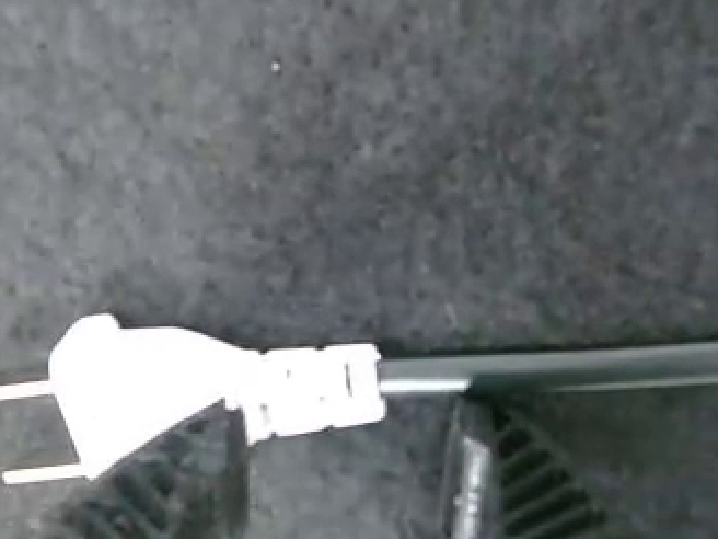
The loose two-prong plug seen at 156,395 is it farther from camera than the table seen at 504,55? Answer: yes
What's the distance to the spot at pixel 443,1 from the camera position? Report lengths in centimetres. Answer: 12.8 cm
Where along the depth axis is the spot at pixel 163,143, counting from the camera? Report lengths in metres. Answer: 0.144 m
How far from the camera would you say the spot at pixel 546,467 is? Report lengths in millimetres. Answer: 114 mm
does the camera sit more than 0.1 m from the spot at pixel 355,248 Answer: yes
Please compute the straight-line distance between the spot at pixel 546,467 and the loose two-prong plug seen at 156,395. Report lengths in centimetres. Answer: 6.6 cm
